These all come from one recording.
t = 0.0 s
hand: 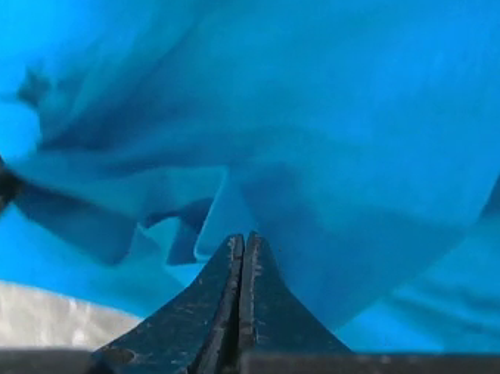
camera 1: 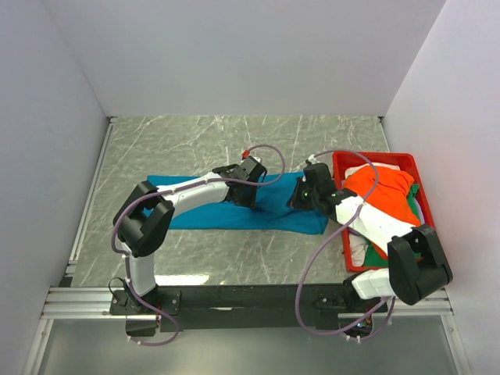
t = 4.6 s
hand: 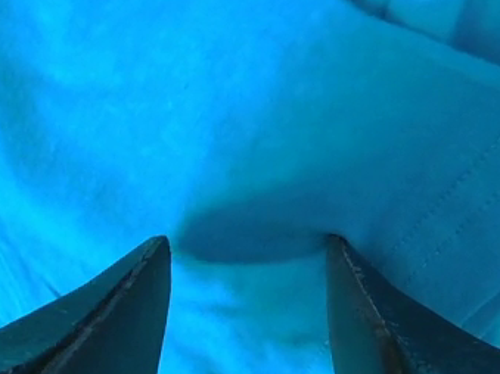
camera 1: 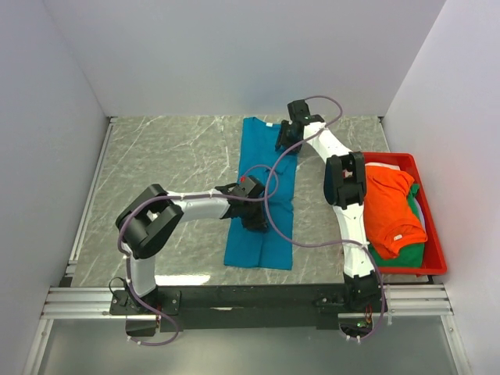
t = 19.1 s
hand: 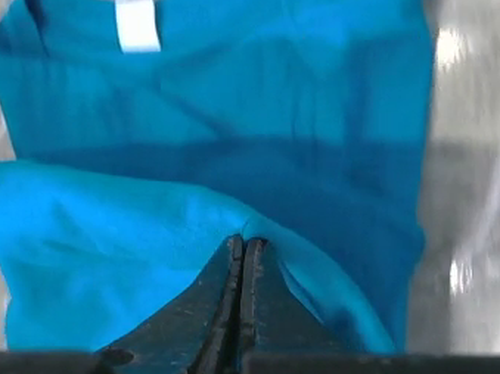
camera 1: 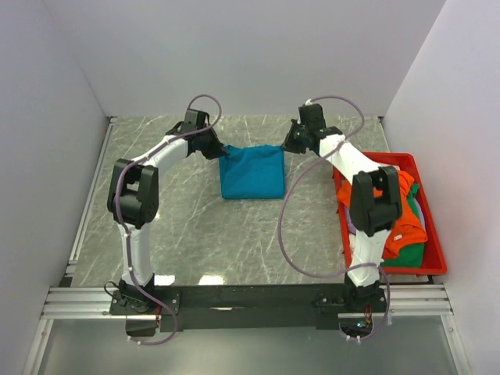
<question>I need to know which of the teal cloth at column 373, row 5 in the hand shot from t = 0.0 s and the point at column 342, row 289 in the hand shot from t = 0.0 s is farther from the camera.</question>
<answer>point at column 342, row 289 in the hand shot from t = 0.0 s</answer>
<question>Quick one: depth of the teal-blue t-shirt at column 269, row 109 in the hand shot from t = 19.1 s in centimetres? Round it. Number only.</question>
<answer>26</answer>
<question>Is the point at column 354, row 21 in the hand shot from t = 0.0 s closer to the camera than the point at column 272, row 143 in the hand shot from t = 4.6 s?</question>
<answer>No</answer>
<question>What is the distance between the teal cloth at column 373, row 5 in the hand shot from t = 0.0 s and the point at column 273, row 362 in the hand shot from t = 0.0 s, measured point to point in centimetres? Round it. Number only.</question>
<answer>17</answer>
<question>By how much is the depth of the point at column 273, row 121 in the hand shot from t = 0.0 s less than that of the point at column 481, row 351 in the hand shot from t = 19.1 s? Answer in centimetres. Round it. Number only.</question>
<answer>3</answer>
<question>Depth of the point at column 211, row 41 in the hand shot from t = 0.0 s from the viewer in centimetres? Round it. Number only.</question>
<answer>21</answer>
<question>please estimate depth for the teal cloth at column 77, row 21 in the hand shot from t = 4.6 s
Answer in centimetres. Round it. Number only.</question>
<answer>15</answer>
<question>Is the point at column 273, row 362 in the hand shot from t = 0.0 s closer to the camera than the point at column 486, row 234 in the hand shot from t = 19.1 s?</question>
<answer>Yes</answer>
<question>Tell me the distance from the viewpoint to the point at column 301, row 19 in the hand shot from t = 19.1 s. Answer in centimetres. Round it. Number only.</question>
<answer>24</answer>
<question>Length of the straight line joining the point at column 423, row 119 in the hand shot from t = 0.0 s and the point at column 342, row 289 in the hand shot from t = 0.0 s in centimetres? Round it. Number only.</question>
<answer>7</answer>
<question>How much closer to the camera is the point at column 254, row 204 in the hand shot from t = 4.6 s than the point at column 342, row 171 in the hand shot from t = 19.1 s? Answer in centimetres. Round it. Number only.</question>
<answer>10</answer>
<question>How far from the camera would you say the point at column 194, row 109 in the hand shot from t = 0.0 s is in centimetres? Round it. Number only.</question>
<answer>22</answer>
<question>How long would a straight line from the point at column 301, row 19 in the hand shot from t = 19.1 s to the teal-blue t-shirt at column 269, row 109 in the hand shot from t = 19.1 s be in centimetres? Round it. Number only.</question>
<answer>4</answer>
